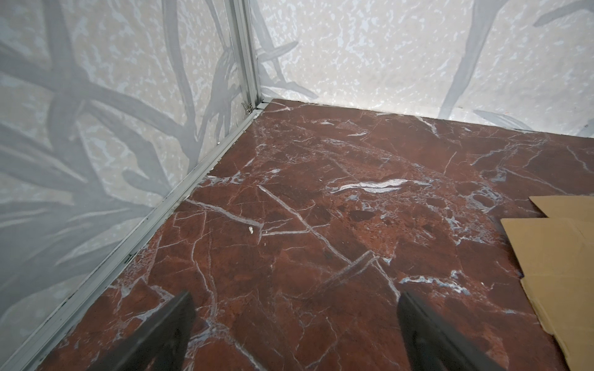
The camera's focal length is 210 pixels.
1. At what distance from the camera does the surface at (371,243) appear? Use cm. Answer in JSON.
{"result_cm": 20.8}
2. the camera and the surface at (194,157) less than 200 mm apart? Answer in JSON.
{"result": false}
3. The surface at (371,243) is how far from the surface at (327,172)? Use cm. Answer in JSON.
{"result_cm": 10.6}
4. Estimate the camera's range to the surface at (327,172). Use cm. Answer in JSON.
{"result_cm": 28.0}
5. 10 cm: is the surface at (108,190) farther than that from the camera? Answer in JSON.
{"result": true}
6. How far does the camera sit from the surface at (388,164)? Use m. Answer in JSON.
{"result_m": 0.287}
